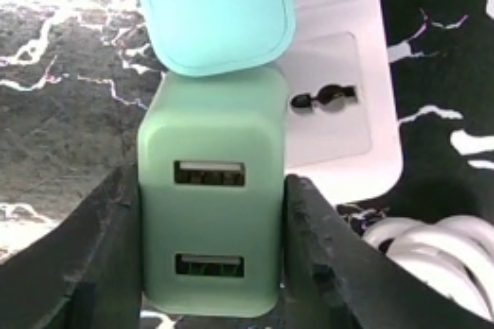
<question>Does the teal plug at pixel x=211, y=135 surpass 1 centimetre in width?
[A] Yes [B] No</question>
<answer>[A] Yes</answer>
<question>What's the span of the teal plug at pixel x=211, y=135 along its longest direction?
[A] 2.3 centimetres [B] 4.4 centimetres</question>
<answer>[B] 4.4 centimetres</answer>
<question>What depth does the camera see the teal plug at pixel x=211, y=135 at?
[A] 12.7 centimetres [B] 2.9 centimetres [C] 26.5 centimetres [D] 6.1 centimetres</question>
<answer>[A] 12.7 centimetres</answer>
